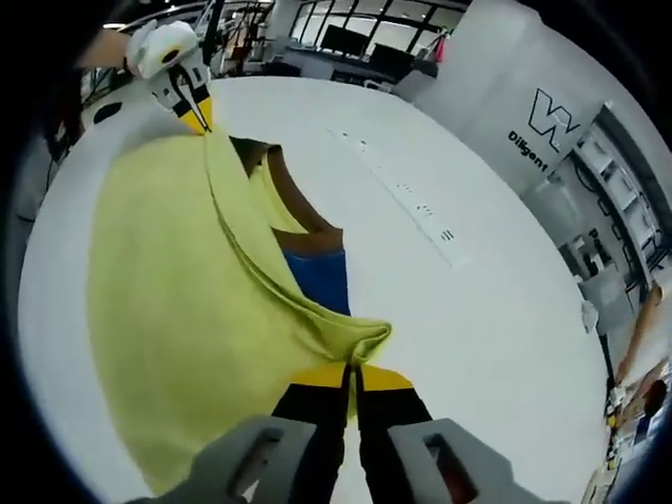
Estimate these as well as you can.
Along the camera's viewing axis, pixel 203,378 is 10 cm out.
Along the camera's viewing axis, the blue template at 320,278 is 16 cm out.
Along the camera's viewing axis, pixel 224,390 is 10 cm out.
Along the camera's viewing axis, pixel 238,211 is 17 cm out.
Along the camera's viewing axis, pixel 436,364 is 16 cm out.
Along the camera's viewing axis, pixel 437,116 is 196 cm out.
